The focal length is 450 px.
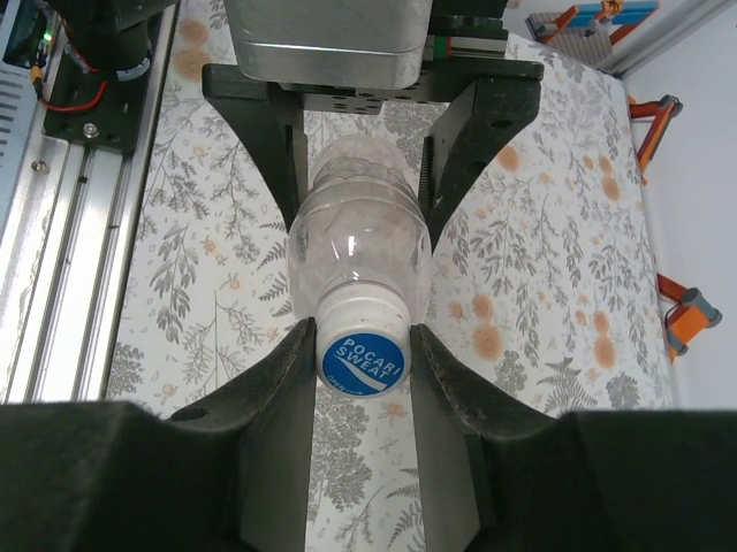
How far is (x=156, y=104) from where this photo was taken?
436mm

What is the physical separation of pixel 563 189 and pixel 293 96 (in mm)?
562

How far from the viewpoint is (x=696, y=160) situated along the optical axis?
700mm

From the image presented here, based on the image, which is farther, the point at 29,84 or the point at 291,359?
the point at 29,84

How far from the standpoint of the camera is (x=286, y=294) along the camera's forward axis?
17.32 inches

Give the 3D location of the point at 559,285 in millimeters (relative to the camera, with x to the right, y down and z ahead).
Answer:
(250, 15, 599)

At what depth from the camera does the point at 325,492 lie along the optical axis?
40.8cm

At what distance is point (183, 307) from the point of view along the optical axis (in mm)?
398

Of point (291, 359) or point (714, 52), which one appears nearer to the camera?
point (291, 359)

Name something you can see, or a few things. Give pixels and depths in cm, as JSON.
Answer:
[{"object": "blue-topped cap", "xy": [365, 362], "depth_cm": 13.4}]

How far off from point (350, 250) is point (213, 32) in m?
0.44

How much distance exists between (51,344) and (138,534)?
386 millimetres

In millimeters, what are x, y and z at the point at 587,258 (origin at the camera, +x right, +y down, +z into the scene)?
(307, -23, 638)

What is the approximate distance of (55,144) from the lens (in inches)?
15.28

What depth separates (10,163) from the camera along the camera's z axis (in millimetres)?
371

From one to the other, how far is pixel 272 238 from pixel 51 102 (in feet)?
0.72

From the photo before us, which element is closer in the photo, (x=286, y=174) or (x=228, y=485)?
(x=228, y=485)

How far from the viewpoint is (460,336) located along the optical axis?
51.2 centimetres
